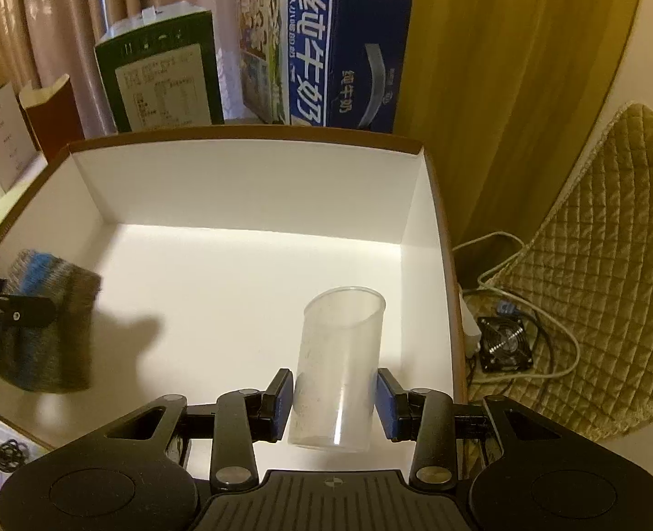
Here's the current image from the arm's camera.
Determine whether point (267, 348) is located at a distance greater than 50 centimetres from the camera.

nope

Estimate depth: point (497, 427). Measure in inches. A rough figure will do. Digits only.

3

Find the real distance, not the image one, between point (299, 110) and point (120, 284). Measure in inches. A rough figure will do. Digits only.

11

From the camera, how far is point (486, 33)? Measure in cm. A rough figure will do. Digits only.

38

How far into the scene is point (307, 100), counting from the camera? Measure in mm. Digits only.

343

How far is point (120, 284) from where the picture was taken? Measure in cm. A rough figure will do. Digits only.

29

